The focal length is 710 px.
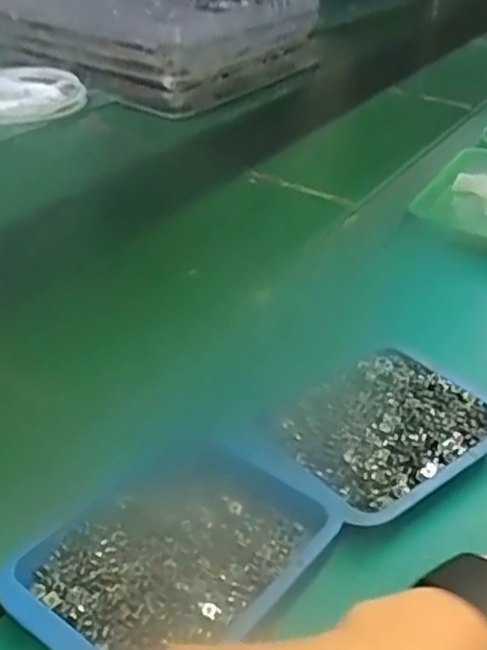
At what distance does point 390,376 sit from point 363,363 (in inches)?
0.77

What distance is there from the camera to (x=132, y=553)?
1.169 feet

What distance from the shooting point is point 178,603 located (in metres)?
0.33

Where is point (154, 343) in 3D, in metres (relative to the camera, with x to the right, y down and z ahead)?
(-0.110, 0.023, 0.886)

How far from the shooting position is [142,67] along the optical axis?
96.1 centimetres

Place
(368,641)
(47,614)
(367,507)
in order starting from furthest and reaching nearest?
(367,507), (47,614), (368,641)

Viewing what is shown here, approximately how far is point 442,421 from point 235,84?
2.529 ft

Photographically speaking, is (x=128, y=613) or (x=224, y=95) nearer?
(x=128, y=613)

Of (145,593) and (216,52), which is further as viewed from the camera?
(216,52)

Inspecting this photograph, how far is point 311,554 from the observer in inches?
13.83

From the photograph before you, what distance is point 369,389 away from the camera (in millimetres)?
449

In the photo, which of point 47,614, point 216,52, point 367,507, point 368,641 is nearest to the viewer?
point 368,641

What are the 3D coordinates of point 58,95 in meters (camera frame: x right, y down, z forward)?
(-0.243, -0.299, 0.964)

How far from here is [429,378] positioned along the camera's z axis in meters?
0.47

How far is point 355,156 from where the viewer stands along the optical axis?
1085 millimetres

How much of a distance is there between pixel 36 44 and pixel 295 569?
0.91m

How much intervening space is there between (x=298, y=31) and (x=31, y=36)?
416mm

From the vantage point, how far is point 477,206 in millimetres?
747

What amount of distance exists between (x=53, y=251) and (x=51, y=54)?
0.32 meters

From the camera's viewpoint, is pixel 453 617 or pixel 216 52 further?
pixel 216 52

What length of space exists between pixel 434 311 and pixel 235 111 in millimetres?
495

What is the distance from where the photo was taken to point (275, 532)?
38.1cm

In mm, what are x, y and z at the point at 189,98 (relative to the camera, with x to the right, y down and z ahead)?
(-72, -300, 980)
